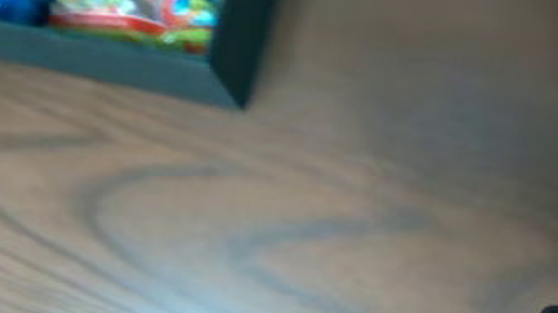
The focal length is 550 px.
Which sits closer to the camera, the surface at x=27, y=240 or the box @ x=62, y=39, in this frame? Reply in plain English.
The box @ x=62, y=39 is closer.
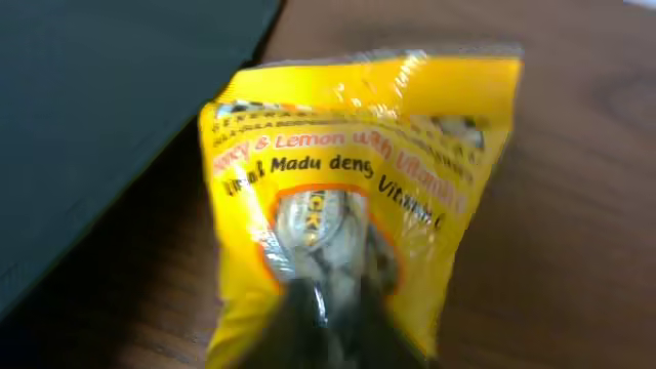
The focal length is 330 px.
Which sits closer to the camera, the surface at x=134, y=37 or the yellow packet @ x=349, y=205, in this frame? Reply in plain English.
The yellow packet @ x=349, y=205 is closer.
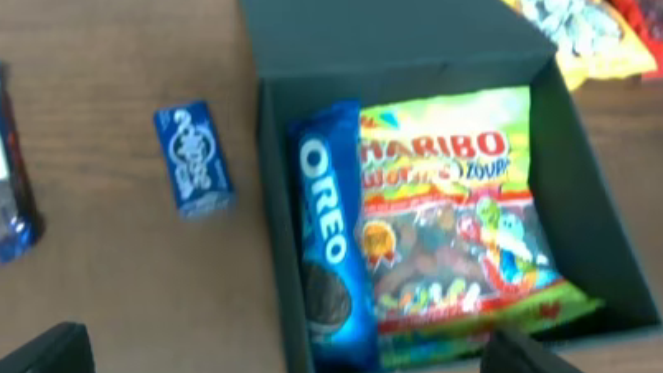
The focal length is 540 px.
Which sits closer to the camera, the surface at x=238, y=55 or the box @ x=611, y=223, in this frame? Reply in plain English.
The box @ x=611, y=223 is closer.
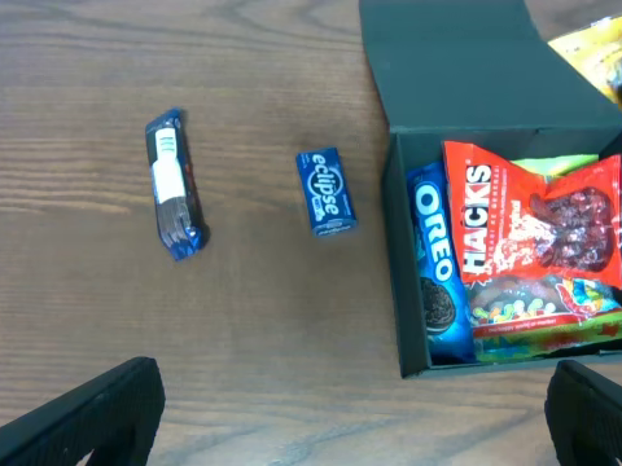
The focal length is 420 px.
Which sits closer to the camera, the surface at x=574, y=383 or the small blue Eclipse box @ x=327, y=192, in this frame? Reply in plain English.
The surface at x=574, y=383 is closer.
